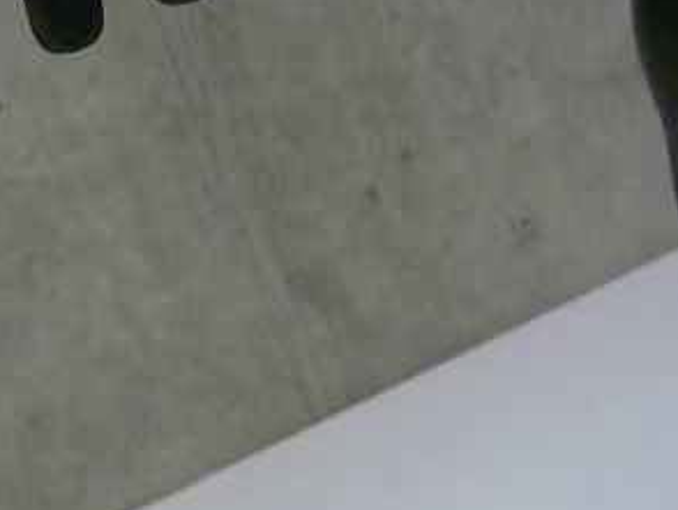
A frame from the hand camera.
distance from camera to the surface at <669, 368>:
0.613 m
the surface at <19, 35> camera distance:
0.612 m
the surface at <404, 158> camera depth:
0.724 m
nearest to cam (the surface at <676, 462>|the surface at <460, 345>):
the surface at <676, 462>
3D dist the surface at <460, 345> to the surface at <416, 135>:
0.172 m
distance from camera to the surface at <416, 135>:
0.726 m
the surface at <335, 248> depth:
0.710 m
